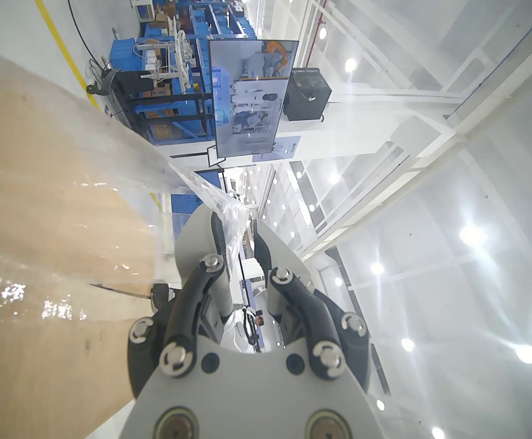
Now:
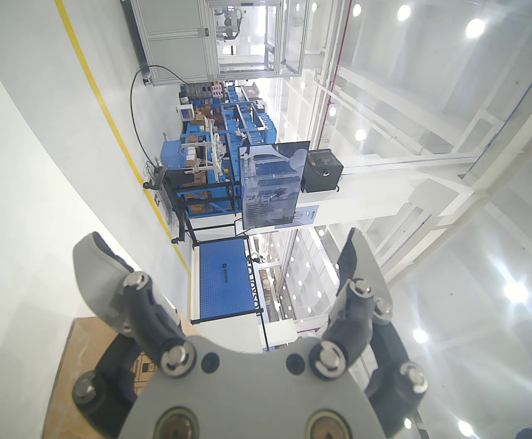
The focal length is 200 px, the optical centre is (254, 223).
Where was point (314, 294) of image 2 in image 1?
[288, 233]
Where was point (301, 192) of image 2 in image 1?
[282, 119]
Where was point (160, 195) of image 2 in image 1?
[112, 107]
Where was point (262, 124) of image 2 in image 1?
[240, 31]
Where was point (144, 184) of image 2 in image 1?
[88, 88]
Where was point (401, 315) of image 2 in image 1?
[363, 251]
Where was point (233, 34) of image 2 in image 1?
out of view
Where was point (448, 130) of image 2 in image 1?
[442, 65]
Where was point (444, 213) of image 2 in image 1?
[422, 154]
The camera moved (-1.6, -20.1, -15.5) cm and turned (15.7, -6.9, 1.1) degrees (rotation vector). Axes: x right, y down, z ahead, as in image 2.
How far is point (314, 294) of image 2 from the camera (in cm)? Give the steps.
Same point in image 1: (288, 233)
Lens distortion: small
With the camera's turn undone = (288, 233) rotated by (-15.7, 6.9, -1.1) degrees = (317, 290)
Parallax in y = 290 - 294 = -4 px, too small to triangulate
Depth by eye ≈ 653.6 cm
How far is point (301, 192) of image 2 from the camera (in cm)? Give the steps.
Same point in image 1: (282, 119)
Lens distortion: small
With the camera's turn undone = (282, 119) rotated by (-15.7, 6.9, -1.1) degrees = (302, 179)
Parallax in y = 179 - 192 = -13 px
Pixels from centre = 179 - 223 = -44 px
Depth = (focal length * move down - pixels from centre * move ahead) / parallax = (200 * (-20.1) - (-44) * (-15.5)) / (-13) = (-4020 - 682) / (-13) = -4702 / (-13) = 361.7 cm
